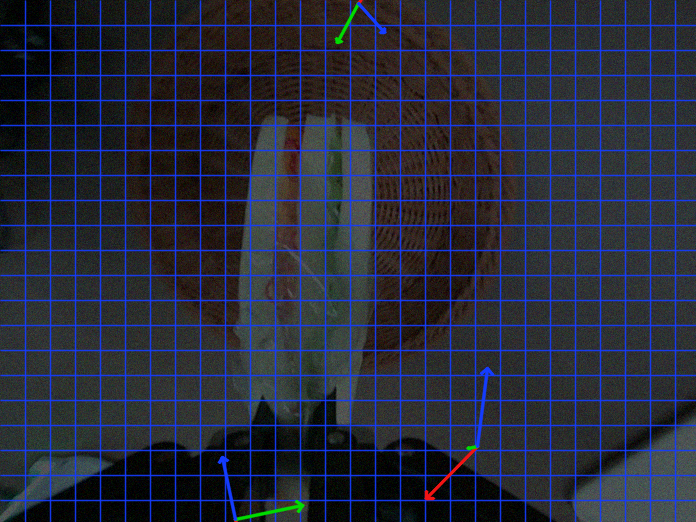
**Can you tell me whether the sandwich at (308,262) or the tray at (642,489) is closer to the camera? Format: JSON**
{"result": "sandwich"}

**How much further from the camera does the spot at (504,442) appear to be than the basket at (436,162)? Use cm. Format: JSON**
{"result_cm": 11}

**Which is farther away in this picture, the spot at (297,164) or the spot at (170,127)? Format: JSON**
{"result": "spot at (170,127)"}

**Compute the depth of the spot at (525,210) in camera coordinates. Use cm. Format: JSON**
{"result_cm": 34}

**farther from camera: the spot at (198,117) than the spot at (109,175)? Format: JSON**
{"result": false}

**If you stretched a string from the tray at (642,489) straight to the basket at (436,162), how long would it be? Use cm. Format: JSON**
{"result_cm": 39}

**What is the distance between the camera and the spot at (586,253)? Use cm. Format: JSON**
{"result_cm": 35}

